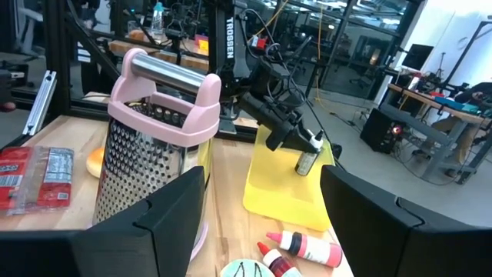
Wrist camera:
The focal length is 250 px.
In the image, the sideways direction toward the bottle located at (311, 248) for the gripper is right.
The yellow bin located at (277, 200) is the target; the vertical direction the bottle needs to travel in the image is up.
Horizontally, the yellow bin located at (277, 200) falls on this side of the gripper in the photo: right
